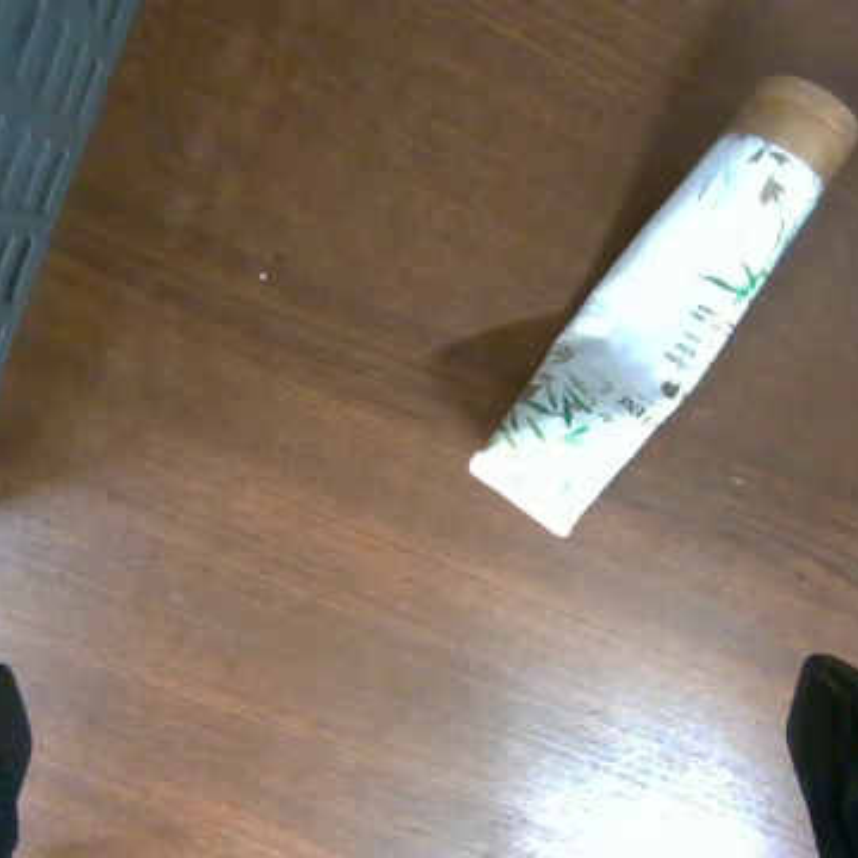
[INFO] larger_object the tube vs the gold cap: the tube
